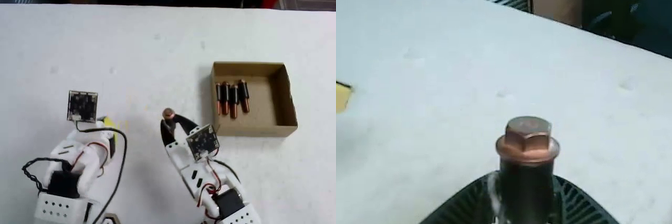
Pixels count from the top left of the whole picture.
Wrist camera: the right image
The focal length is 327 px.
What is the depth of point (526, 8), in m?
1.221
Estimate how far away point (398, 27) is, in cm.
45.3
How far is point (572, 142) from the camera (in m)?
0.300
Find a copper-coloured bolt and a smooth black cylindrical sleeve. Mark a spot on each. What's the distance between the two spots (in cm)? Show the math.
Copper-coloured bolt: at (526, 139), depth: about 10.6 cm
Smooth black cylindrical sleeve: at (525, 196), depth: about 11.5 cm
Difference across the image: about 2.0 cm
Depth difference = 11.5 - 10.6 = 0.9 cm
Total distance = sqrt(difference across the image^2 + depth difference^2) = sqrt(2.0^2 + 0.9^2) = 2.2 cm
